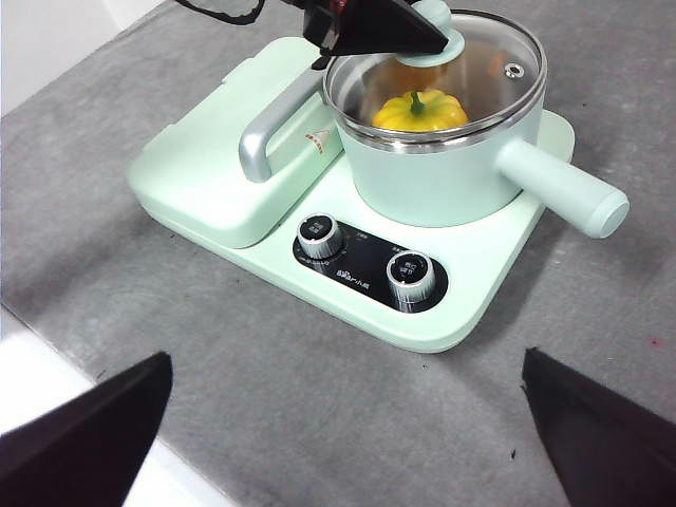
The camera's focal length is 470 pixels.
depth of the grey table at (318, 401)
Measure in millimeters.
Roughly 367 mm from the viewpoint.
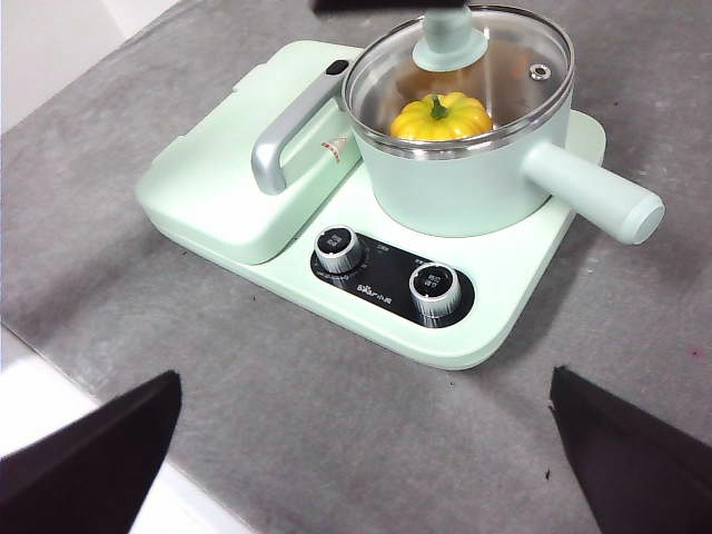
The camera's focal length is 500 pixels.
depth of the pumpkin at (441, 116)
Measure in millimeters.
Roughly 381 mm from the viewpoint.
